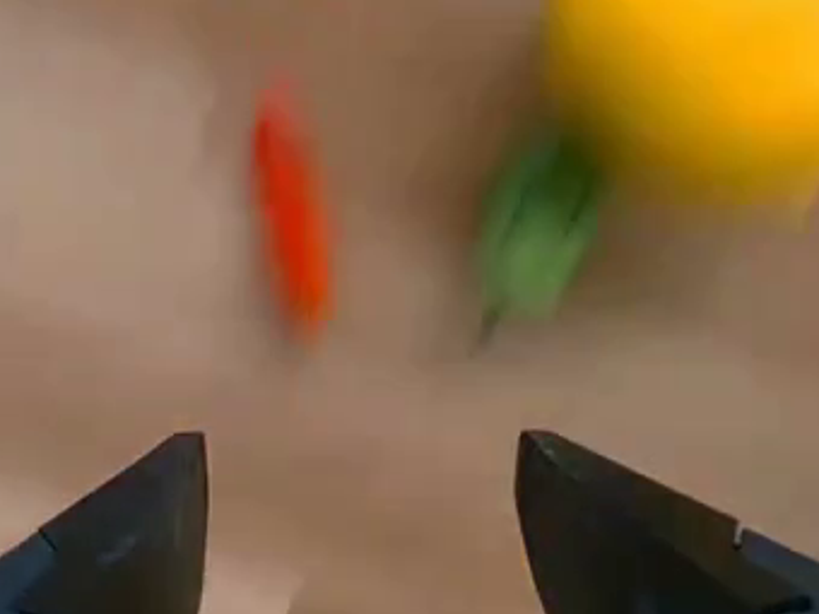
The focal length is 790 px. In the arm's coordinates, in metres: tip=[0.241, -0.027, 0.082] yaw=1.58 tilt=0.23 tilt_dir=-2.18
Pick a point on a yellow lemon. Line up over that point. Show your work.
Yellow lemon: pixel (716, 44)
Where the gripper would land: (416, 329)
Offset right in the image ~ 0.051 m
Offset up in the image ~ 0.062 m
Image right, in the arm's axes = (cos(yaw), sin(yaw)) = (cos(1.58), sin(1.58)) = (-0.009, 1.000)
Image up, in the arm's axes = (-sin(yaw), cos(yaw)) = (-1.000, -0.009)
Move = offset right * image right + offset up * image up = 0.051 * (-0.009, 1.000) + 0.062 * (-1.000, -0.009) = (-0.062, 0.050) m
Target = tip + move = (0.241, -0.027) + (-0.062, 0.050) = (0.179, 0.023) m
Length of the move = sqrt((-0.062)**2 + 0.050**2) = 0.080 m
Lined up to begin with (within 0.02 m)? 0.080 >= 0.02, so no
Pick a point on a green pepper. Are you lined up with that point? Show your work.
Green pepper: pixel (538, 222)
Where the gripper would land: (416, 329)
Offset right in the image ~ 0.026 m
Offset up in the image ~ 0.029 m
Image right, in the arm's axes = (cos(yaw), sin(yaw)) = (cos(1.58), sin(1.58)) = (-0.009, 1.000)
Image up, in the arm's axes = (-sin(yaw), cos(yaw)) = (-1.000, -0.009)
Move = offset right * image right + offset up * image up = 0.026 * (-0.009, 1.000) + 0.029 * (-1.000, -0.009) = (-0.029, 0.026) m
Target = tip + move = (0.241, -0.027) + (-0.029, 0.026) = (0.212, -0.001) m
Length of the move = sqrt((-0.029)**2 + 0.026**2) = 0.039 m
Lined up (within 0.02 m)? 0.039 >= 0.02, so no
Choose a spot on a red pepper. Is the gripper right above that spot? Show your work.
Red pepper: pixel (290, 210)
Where the gripper would land: (416, 329)
Offset right in the image ~ -0.030 m
Offset up in the image ~ 0.030 m
Image right, in the arm's axes = (cos(yaw), sin(yaw)) = (cos(1.58), sin(1.58)) = (-0.009, 1.000)
Image up, in the arm's axes = (-sin(yaw), cos(yaw)) = (-1.000, -0.009)
Move = offset right * image right + offset up * image up = -0.030 * (-0.009, 1.000) + 0.030 * (-1.000, -0.009) = (-0.030, -0.030) m
Target = tip + move = (0.241, -0.027) + (-0.030, -0.030) = (0.211, -0.057) m
Length of the move = sqrt((-0.030)**2 + (-0.030)**2) = 0.042 m
Lined up (within 0.02 m)? 0.042 >= 0.02, so no
